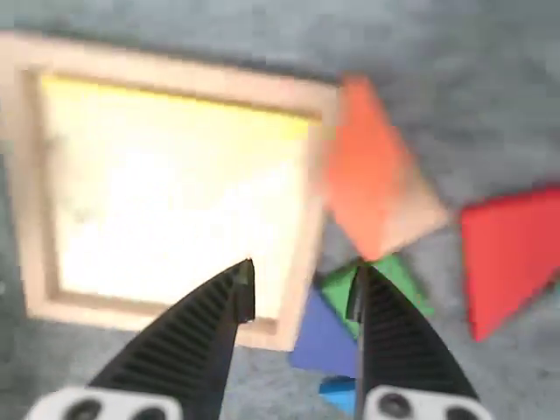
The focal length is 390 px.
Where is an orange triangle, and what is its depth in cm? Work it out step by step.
Position in the image: (364, 175)
Edge pixels: (322, 197), (404, 144)
Size in the image = √((404 - 322)² + (197 - 144)²) = 98 px
True size ≈ 3.8 cm
Distance = focal length × true size / size in the image = 390 × 3.8 / 98 = 15.1 cm
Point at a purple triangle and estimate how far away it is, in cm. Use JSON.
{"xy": [324, 342], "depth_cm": 18.4}
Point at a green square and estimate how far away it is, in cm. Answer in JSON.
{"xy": [399, 275], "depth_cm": 17.2}
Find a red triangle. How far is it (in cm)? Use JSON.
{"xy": [512, 254], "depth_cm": 16.6}
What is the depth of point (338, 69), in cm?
14.5
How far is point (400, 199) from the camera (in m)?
0.16
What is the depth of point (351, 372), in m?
0.19
